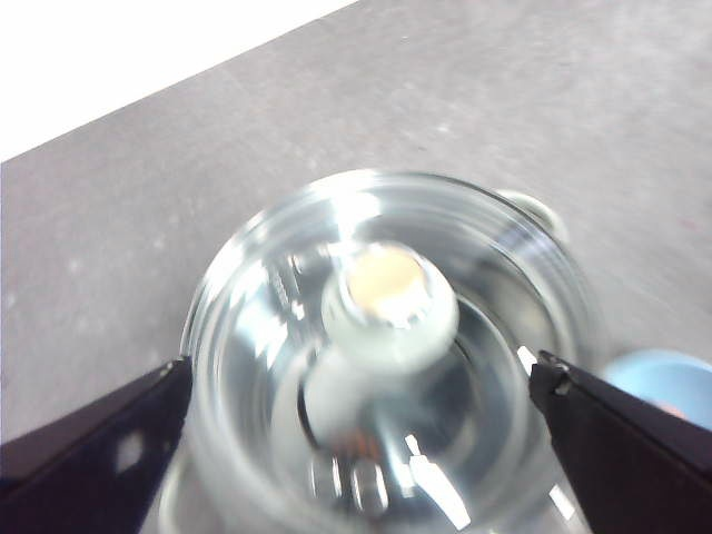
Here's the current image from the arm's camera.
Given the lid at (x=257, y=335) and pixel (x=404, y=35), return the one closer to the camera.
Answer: the lid at (x=257, y=335)
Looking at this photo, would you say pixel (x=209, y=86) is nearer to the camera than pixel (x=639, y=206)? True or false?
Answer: false
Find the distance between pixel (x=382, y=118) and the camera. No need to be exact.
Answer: about 591 mm
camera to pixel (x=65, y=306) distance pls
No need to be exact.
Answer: about 488 mm
